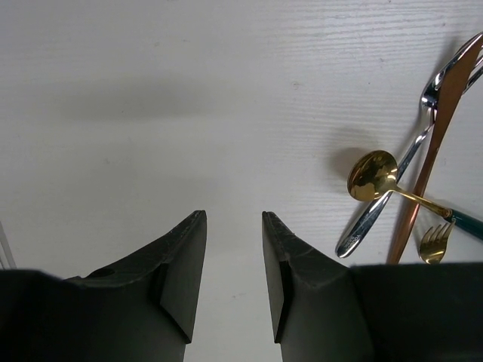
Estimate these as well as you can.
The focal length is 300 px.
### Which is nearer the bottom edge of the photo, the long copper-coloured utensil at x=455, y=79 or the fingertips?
The fingertips.

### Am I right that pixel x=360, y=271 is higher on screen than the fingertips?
No.

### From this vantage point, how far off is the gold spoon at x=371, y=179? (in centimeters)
20.2 cm.

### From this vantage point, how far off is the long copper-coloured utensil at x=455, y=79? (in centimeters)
20.1 cm.

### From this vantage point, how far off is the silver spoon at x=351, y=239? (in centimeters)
25.2 cm.

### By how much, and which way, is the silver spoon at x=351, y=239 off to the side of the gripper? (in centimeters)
9.8 cm right.

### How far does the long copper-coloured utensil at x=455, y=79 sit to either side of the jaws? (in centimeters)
15.2 cm right.

